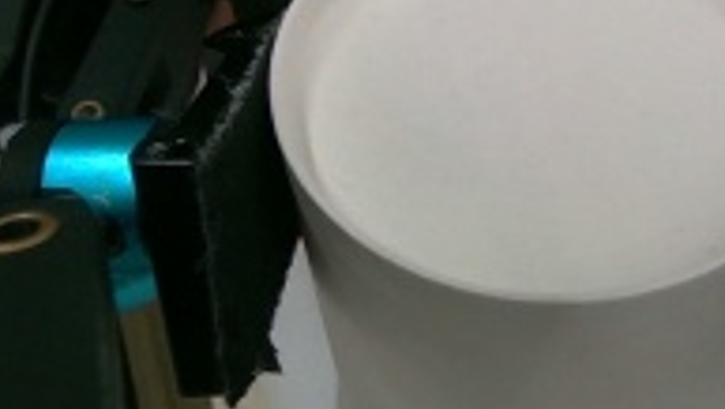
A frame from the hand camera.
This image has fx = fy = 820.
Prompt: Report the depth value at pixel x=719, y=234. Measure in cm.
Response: Approx. 6.9 cm.

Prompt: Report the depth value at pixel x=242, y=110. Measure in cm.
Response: Approx. 8.1 cm.

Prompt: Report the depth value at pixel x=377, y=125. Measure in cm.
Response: Approx. 8.1 cm.

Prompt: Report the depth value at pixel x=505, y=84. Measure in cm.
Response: Approx. 8.0 cm.

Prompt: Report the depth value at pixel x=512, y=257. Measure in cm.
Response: Approx. 7.1 cm.

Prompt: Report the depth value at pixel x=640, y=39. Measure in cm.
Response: Approx. 8.0 cm.

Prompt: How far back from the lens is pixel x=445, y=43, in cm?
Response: Approx. 8.3 cm.

